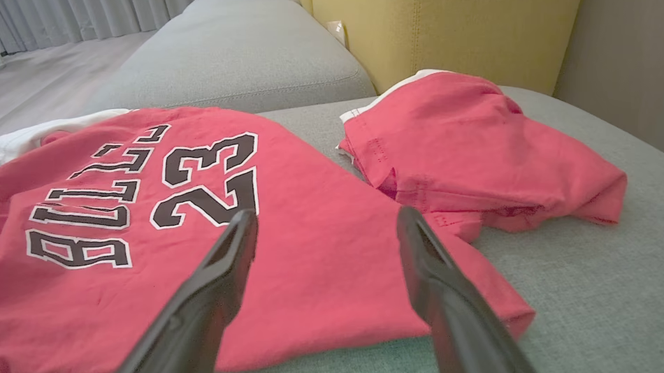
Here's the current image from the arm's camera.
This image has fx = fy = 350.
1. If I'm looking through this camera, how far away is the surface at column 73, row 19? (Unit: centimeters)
312.4 cm
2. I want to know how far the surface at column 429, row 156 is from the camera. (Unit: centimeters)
22.9 cm
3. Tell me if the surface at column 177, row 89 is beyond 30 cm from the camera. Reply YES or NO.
YES
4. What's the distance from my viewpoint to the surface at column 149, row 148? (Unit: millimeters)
288 mm
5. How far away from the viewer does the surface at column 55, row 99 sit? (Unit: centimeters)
179.8 cm
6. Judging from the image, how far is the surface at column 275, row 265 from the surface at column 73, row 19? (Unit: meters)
4.127 m
